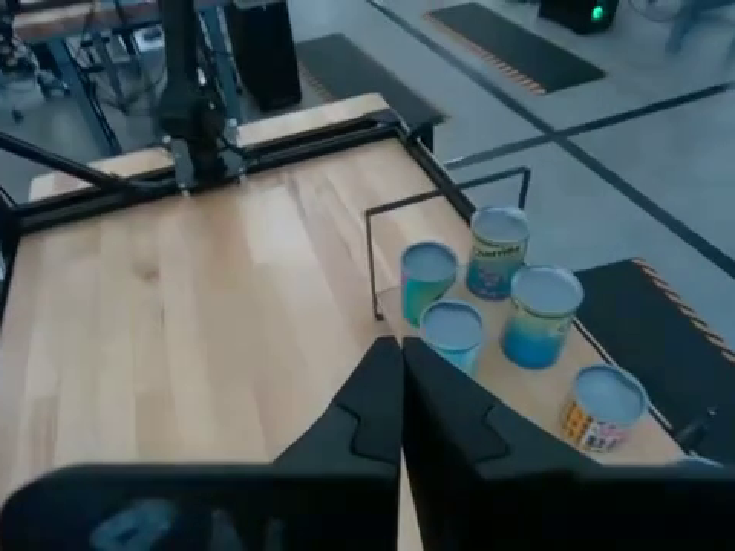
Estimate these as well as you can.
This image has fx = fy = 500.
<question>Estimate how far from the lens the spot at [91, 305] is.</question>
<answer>Somewhere near 0.719 metres.</answer>
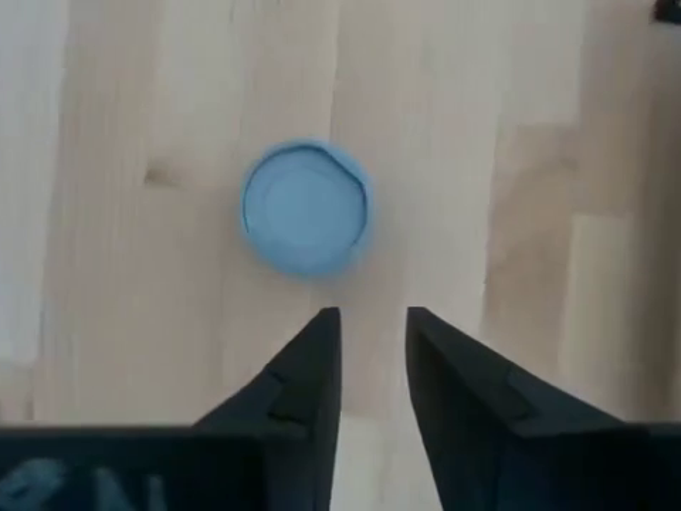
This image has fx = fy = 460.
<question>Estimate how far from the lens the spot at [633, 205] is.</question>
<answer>Somewhere near 0.263 metres.</answer>
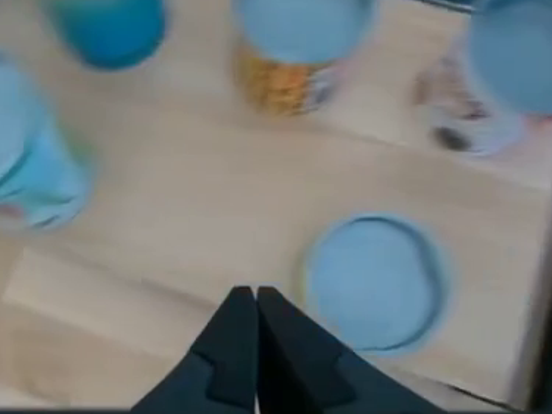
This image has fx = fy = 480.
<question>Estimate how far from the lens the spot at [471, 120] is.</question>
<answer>Somewhere near 0.235 metres.</answer>
